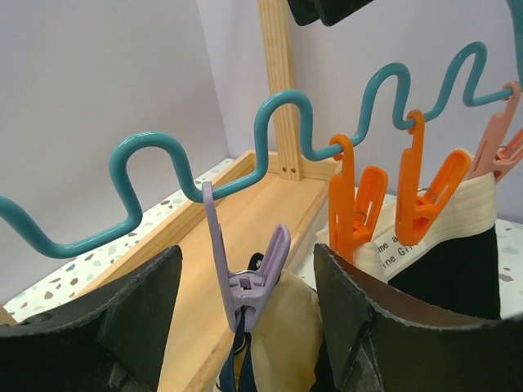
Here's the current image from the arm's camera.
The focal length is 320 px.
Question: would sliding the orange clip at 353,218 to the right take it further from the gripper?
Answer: Yes.

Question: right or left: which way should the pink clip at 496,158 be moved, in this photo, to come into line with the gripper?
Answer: left

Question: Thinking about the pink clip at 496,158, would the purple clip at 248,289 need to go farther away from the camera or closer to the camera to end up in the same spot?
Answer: farther

